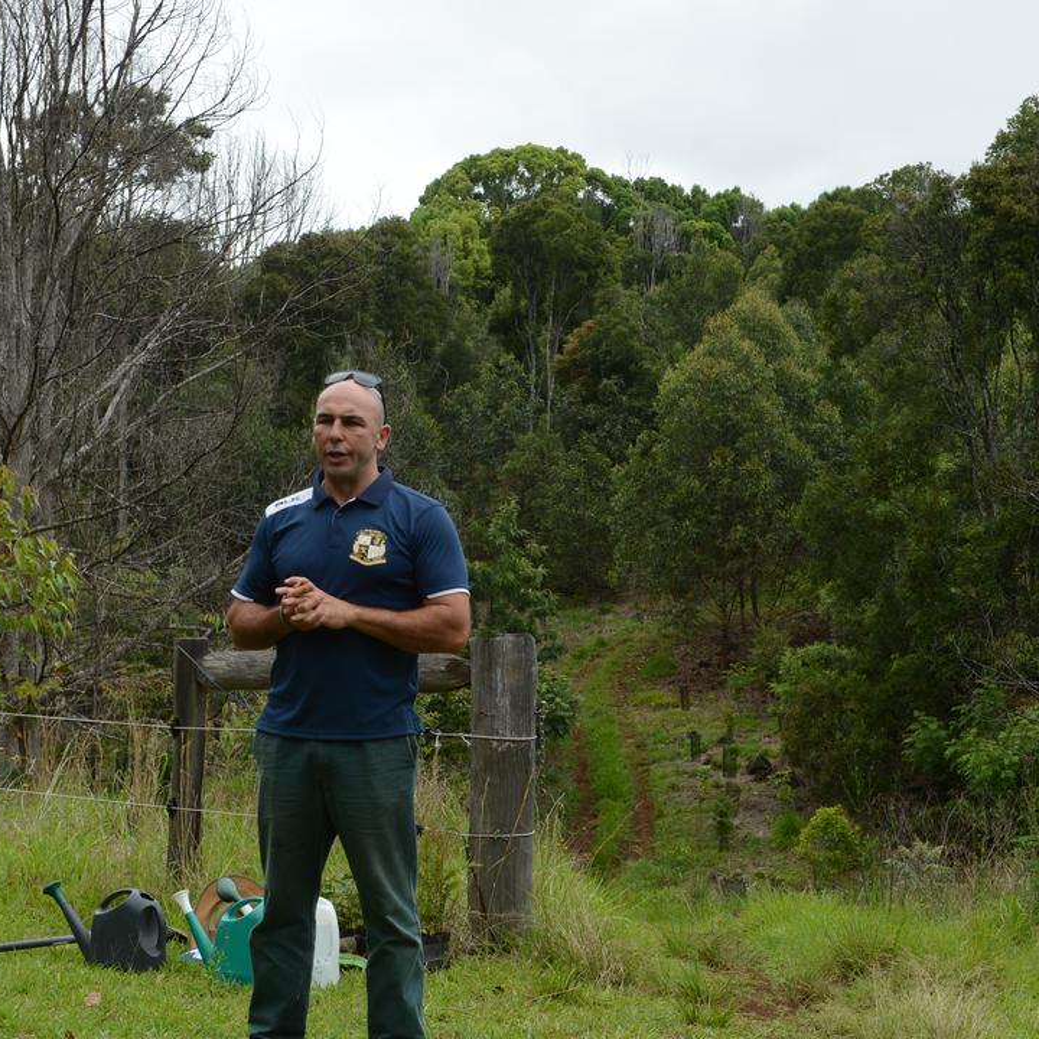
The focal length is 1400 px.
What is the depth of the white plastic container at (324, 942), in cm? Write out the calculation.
Endpoints: (328, 898), (325, 988)
Real span: about 32.3 cm
Span in pixels = sqrt((328 - 325)^2 + (988 - 898)^2) = 90 px
Distance from the camera = focal length * real span / span in pixels = 1400 * 32.3 / 90 = 502.4 cm
